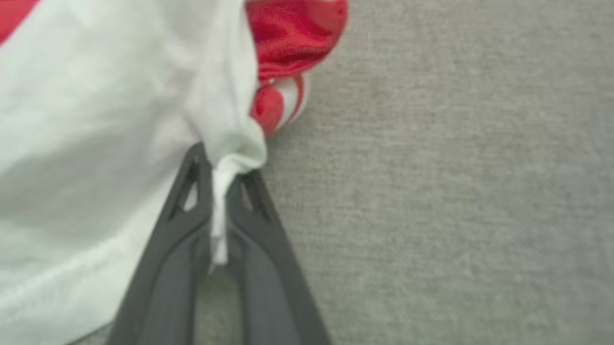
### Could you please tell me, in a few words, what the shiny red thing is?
A piece of red satiny fabric

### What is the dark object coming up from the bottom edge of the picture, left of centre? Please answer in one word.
Gripper

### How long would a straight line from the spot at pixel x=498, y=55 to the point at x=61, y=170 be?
5.3 inches

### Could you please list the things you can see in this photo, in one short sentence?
A dark gripper is holding white fabric, with some red and red-and-white fabric beside it, over a grey woven surface.

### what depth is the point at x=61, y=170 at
3.2 inches

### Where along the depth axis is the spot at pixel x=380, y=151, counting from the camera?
4.8 inches

